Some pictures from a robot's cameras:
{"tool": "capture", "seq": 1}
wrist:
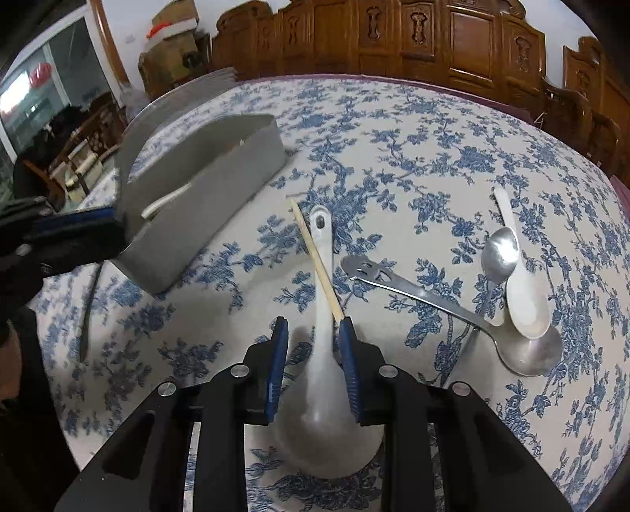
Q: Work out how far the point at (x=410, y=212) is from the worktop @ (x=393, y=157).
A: 8.6 cm
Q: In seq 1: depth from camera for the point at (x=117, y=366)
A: 14.0 cm
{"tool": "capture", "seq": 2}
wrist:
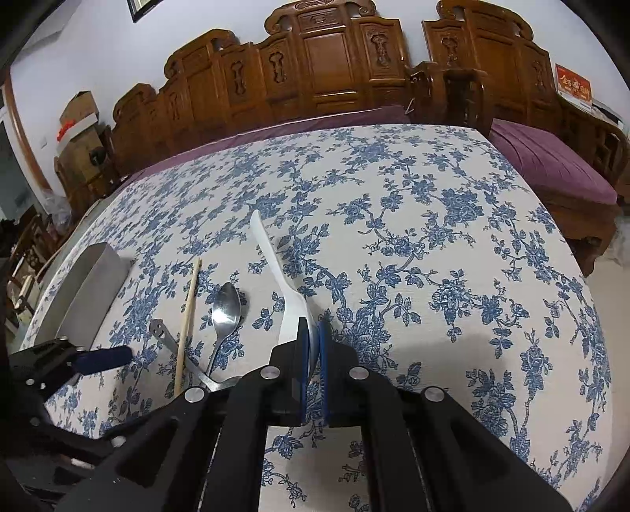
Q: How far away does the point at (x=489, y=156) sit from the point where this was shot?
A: 28.2 cm
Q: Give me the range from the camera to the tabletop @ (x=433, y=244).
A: 19.4 cm
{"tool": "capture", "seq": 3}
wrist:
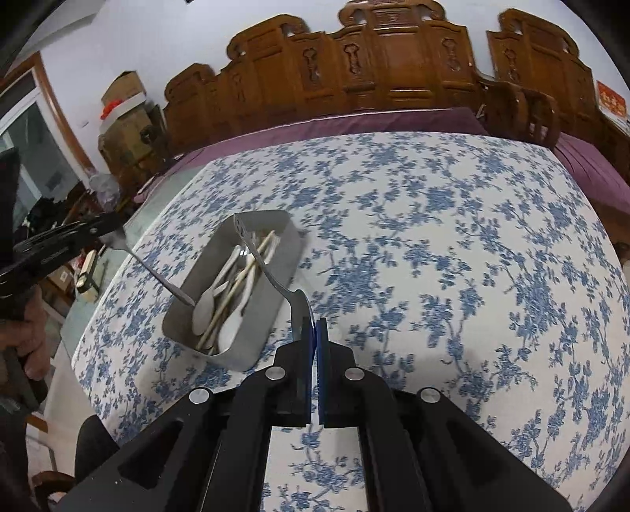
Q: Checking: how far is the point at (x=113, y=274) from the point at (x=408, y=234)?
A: 71.6 cm
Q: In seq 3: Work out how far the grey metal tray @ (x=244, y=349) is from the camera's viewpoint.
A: 22.8 cm
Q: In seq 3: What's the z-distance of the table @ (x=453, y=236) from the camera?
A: 27.8 cm
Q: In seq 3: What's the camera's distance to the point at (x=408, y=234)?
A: 30.3 cm
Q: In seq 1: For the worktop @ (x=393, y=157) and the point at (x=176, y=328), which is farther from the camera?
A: the worktop @ (x=393, y=157)
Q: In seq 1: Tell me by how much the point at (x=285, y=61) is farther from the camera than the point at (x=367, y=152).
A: 80.6 cm
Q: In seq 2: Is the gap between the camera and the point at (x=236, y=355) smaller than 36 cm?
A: yes
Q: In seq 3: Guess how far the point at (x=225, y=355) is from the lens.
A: 21.0 cm
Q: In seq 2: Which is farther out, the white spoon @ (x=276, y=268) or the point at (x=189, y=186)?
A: the point at (x=189, y=186)
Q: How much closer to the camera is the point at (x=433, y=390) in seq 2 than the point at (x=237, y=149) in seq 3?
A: 106.5 cm
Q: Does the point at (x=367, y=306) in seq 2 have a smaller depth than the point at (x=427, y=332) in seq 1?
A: no
